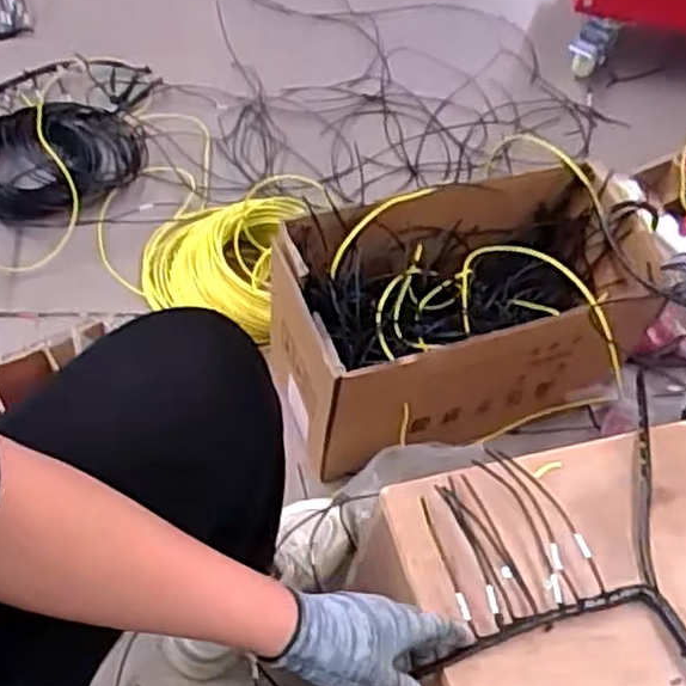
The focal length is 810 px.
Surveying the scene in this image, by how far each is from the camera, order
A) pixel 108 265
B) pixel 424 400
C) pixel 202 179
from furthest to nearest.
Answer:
pixel 202 179, pixel 108 265, pixel 424 400

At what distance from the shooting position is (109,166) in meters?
1.202

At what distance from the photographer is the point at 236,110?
4.296ft

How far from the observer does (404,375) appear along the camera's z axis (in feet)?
2.717

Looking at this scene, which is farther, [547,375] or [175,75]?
[175,75]

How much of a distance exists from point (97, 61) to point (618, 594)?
3.674ft

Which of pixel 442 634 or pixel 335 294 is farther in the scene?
pixel 335 294

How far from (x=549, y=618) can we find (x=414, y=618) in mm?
127

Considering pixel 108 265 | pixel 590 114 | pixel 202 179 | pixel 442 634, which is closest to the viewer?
pixel 442 634

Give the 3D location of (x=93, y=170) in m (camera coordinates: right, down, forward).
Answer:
(-0.365, -0.250, 1.188)

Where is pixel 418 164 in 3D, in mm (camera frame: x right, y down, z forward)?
(116, -277, 1334)

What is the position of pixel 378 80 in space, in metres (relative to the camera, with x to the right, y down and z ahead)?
(0.052, -0.415, 1.362)

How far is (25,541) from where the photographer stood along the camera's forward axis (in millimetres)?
407

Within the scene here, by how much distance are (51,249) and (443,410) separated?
579mm

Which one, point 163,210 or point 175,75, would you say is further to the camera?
point 175,75

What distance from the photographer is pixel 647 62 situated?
1449 mm

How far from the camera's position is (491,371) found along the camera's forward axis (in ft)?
3.010

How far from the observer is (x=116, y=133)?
4.022ft

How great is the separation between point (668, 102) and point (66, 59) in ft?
3.227

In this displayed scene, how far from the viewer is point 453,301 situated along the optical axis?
1.010 meters

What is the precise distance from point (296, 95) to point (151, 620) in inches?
42.42

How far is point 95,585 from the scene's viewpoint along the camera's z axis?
0.433 meters

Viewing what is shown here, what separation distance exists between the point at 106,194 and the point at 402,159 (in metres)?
0.448
